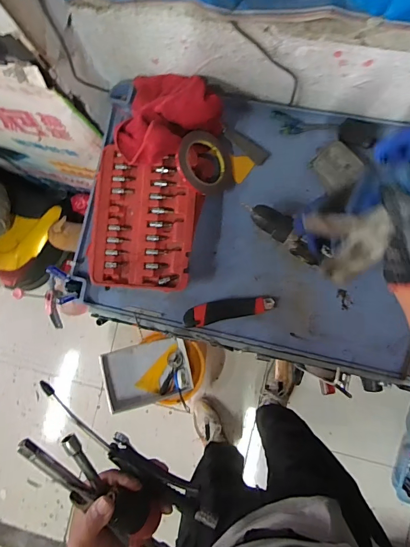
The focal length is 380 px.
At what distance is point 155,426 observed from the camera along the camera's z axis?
1.592 m

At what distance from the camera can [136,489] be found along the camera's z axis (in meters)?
0.431

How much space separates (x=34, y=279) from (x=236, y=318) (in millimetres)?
1048

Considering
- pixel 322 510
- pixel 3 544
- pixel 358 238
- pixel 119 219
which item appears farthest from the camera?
pixel 3 544

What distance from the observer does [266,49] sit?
22.09 inches

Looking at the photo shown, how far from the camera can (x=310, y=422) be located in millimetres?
1515

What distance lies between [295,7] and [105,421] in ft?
5.069

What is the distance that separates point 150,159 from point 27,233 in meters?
0.897

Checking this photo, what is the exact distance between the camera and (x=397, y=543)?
145.8 centimetres

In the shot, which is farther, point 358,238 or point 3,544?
point 3,544

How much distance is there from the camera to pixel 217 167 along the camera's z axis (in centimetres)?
70.4

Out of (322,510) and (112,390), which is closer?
(322,510)

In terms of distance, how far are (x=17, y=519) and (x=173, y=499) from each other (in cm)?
178.5

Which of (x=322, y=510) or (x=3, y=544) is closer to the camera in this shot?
(x=322, y=510)

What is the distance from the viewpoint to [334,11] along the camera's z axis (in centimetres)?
50.2

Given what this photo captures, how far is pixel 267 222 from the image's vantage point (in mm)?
648

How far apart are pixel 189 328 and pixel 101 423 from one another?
43.75 inches

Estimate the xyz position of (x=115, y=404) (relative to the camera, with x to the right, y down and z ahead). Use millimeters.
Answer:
(-327, 479, 1399)

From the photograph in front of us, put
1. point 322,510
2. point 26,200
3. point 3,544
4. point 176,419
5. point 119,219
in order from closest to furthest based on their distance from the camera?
point 322,510 → point 119,219 → point 26,200 → point 176,419 → point 3,544

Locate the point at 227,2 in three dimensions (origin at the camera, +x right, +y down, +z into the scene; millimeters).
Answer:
(30, -366, 518)

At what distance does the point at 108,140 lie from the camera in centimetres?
72.7

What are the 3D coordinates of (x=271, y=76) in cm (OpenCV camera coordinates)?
(10.8, -32.1, 62.6)

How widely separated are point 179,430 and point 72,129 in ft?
4.120
